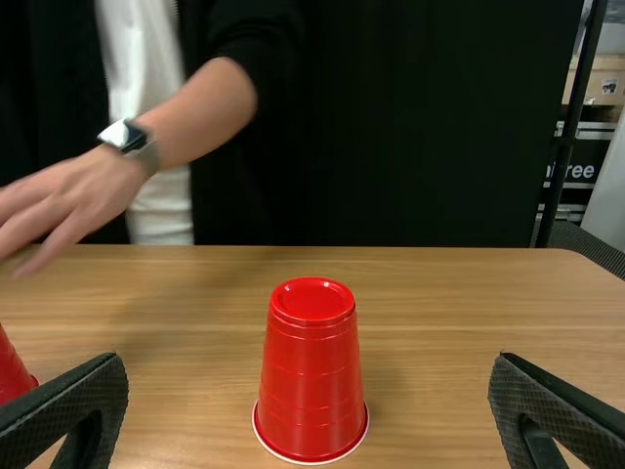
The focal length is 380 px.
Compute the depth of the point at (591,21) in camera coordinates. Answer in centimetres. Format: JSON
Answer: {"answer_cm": 77.0}
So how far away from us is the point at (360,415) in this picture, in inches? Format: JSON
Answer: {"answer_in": 11.8}
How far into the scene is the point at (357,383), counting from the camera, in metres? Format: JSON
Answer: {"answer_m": 0.293}
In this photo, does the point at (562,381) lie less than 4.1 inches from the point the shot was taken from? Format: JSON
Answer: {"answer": true}
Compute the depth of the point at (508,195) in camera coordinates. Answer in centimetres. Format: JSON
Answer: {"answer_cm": 84.1}
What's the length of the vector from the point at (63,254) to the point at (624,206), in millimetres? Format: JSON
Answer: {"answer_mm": 2304}
